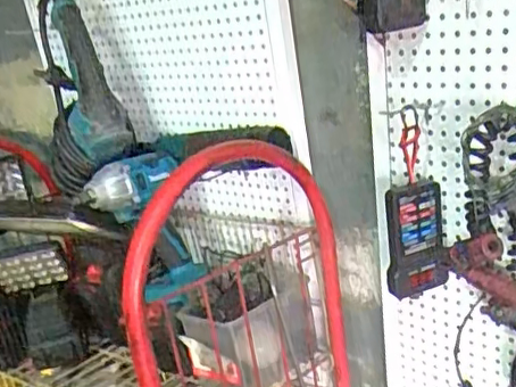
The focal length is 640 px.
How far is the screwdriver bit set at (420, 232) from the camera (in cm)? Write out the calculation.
Opposite edges: (409, 183), (419, 295)
True span ≈ 12.0 cm
Span in the image = √((419 − 409)² + (295 − 183)²) = 112 px
Depth = focal length × true span ÷ span in the image = 640 × 12.0 ÷ 112 = 68.6 cm
